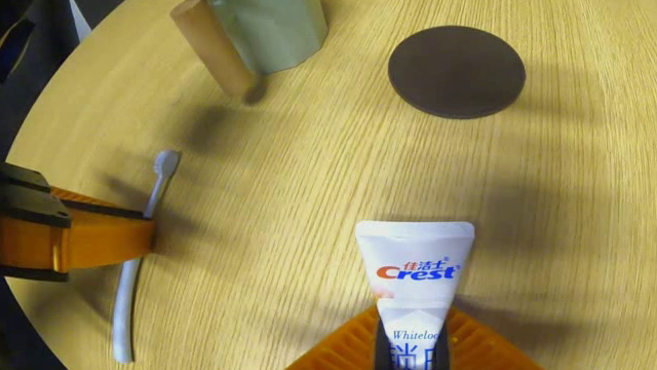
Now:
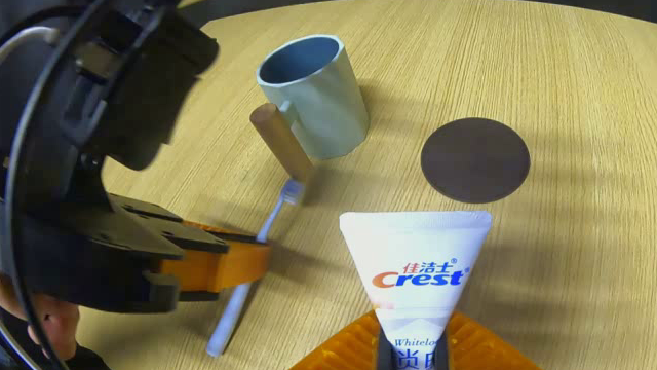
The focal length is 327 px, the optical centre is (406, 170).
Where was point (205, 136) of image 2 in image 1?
[148, 65]
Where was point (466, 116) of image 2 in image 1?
[445, 24]
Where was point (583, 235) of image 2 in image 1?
[593, 166]
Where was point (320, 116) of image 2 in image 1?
[265, 20]
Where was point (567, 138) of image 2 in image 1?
[565, 58]
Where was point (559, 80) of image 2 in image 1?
[553, 0]
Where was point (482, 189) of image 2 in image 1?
[466, 103]
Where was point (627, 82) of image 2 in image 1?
[628, 13]
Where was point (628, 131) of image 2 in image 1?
[634, 57]
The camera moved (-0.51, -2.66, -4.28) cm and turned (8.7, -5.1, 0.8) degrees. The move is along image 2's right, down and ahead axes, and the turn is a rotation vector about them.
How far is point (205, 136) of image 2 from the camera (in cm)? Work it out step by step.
Match in image 1: (148, 65)
Lens distortion: too large to triangulate
Depth by eye ~ 27.2 cm
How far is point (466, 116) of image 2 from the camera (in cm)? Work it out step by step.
Match in image 1: (445, 24)
Lens distortion: too large to triangulate
Depth by eye ~ 23.3 cm
